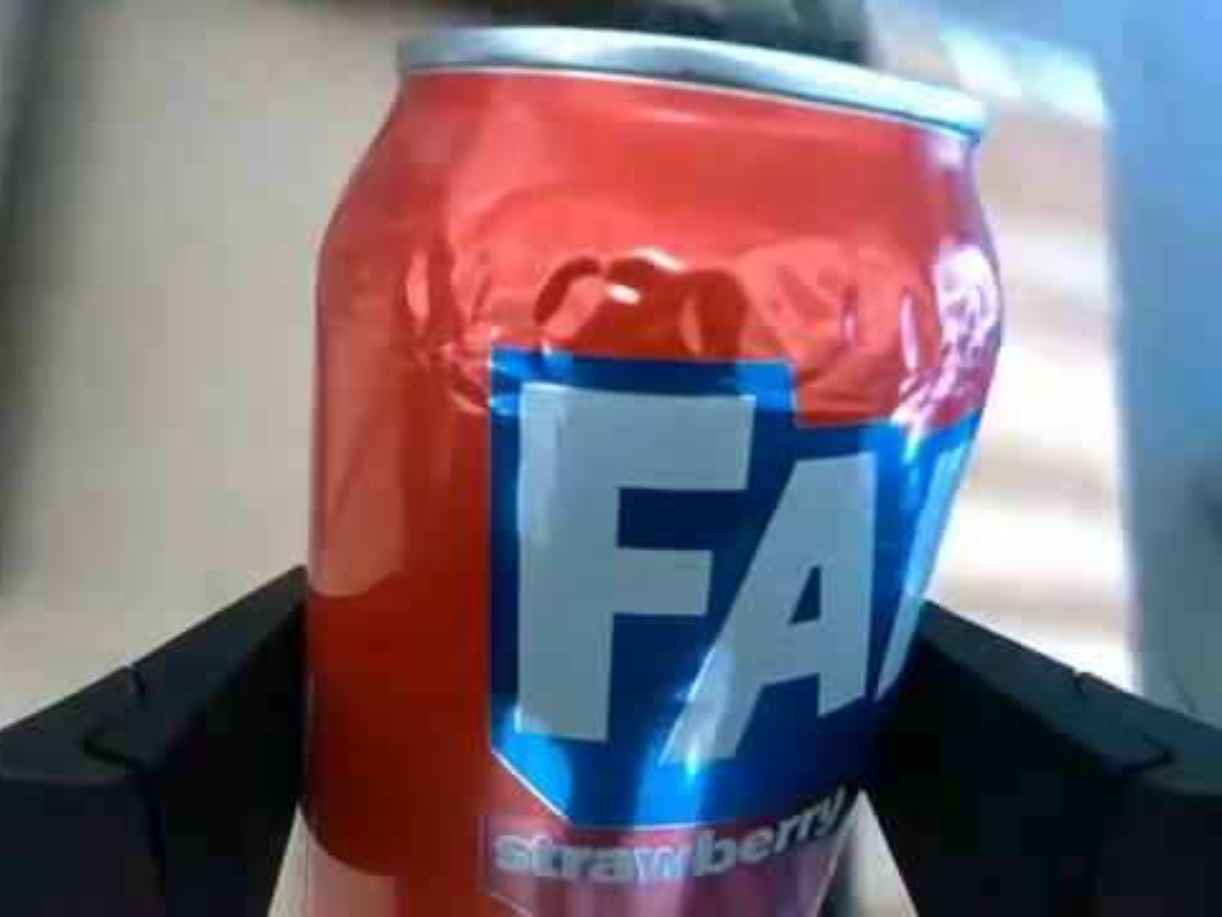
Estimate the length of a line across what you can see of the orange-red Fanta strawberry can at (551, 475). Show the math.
Physical size ≈ 5.9 cm
Edge pixels: (313, 468), (954, 488)
Size in pixels = √((954 − 313)² + (488 − 468)²) = 641 px
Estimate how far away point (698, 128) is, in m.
0.064
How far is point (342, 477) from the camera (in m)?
0.075
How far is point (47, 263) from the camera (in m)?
0.232
